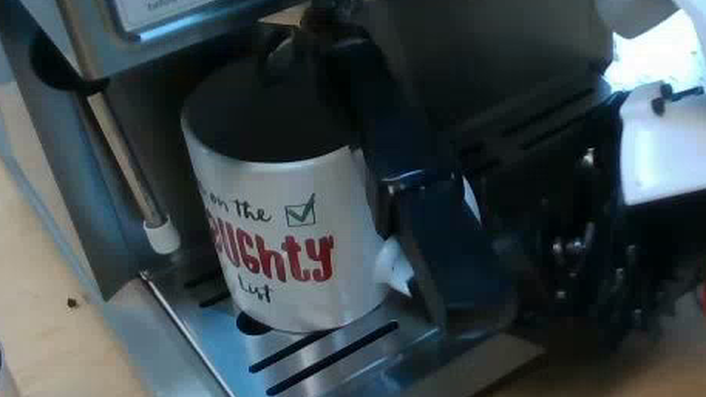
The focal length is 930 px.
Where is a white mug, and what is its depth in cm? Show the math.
Pixel: (306, 260)
Edges: (227, 67), (339, 325)
Apparent size = √((339 - 227)² + (325 - 67)²) = 281 px
Physical size ≈ 11.5 cm
Distance from the camera = focal length × physical size / apparent size = 930 × 11.5 / 281 = 38.1 cm
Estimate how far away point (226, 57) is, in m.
0.378
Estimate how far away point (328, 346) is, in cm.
40.1
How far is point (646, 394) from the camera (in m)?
0.452
